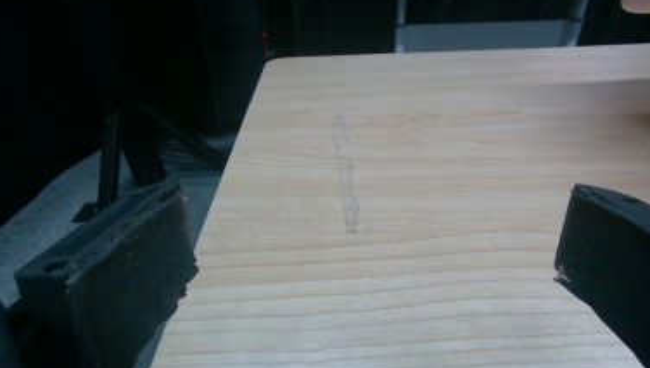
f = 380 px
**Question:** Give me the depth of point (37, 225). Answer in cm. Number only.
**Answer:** 124.5

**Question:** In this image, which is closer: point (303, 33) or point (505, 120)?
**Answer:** point (505, 120)

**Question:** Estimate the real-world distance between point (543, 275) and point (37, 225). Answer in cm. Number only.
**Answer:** 147.9

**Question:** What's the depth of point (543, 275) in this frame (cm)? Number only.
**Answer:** 22.5

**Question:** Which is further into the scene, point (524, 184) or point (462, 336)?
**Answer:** point (524, 184)

